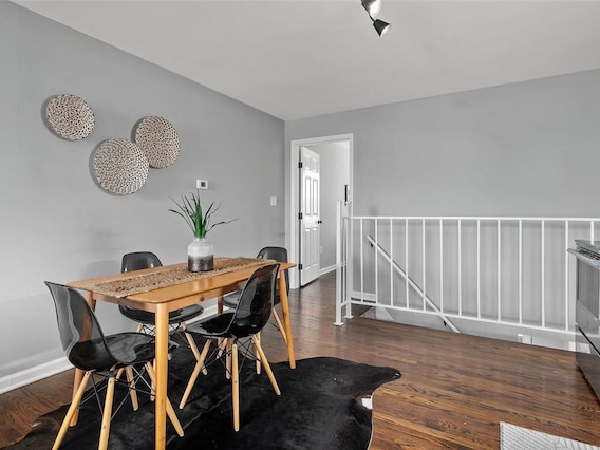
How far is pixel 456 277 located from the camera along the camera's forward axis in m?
3.82

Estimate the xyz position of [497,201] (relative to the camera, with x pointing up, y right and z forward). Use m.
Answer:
(0.26, 2.17, 3.62)

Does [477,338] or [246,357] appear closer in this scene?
[246,357]

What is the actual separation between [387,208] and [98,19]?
3443 millimetres

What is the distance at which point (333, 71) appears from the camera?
3.13 metres

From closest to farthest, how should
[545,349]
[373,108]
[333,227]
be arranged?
[545,349] < [373,108] < [333,227]

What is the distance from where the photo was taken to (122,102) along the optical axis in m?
2.71

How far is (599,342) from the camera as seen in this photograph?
1975 millimetres

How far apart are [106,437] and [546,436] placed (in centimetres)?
214

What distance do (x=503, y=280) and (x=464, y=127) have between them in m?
1.77

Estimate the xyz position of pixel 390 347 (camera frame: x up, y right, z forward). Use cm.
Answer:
(-106, 78, 282)

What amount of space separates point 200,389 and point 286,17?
259cm

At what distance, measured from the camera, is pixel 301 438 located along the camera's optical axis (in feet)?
5.37

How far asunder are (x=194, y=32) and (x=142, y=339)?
2197 millimetres

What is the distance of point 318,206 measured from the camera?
5.55 m

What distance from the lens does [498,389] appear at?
214cm

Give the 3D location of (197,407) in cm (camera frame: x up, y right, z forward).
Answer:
(-108, -61, 190)

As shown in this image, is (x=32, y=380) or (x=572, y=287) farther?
(x=572, y=287)

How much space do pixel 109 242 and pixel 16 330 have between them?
2.71 feet

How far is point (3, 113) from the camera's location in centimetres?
205

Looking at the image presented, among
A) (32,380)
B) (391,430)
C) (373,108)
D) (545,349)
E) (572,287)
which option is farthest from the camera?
(373,108)

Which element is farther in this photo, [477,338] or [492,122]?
[492,122]

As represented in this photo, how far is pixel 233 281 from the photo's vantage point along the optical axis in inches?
73.7
